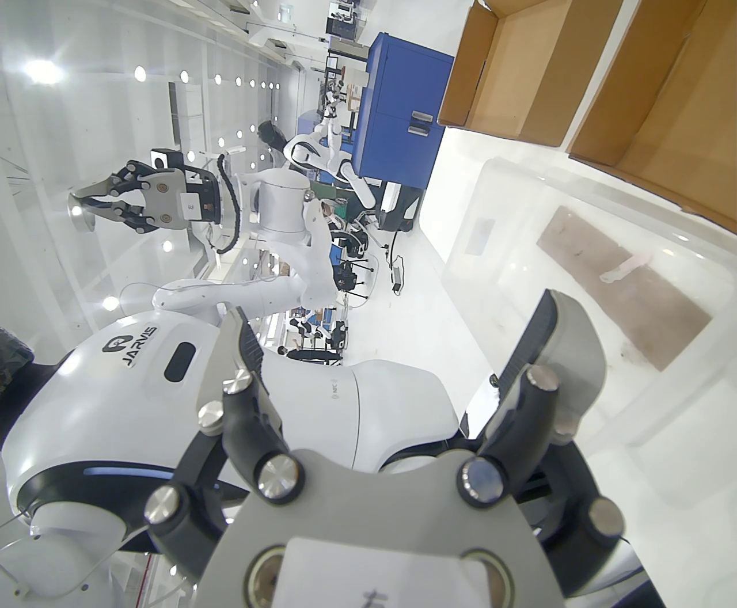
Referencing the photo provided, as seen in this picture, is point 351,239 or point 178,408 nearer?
point 178,408

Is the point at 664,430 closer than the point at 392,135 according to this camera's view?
Yes

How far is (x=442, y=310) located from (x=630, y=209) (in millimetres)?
1722

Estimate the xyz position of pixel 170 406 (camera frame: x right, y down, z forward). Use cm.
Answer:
(-25.1, 14.3, 30.8)

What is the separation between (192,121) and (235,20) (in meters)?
2.46

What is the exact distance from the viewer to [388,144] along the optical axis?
132.8cm

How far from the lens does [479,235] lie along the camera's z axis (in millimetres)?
419

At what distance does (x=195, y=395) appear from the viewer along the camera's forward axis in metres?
0.34

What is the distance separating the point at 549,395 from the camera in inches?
2.81

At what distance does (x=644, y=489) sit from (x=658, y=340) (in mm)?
137

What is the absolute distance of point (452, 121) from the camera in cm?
60.6

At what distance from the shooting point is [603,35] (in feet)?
0.97

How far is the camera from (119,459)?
0.26m

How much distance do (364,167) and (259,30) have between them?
6.71 meters

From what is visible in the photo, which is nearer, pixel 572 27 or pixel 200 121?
pixel 572 27

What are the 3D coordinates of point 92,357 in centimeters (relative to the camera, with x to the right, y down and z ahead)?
(-36.0, 8.8, 31.0)

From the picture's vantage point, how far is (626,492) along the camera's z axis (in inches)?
9.61
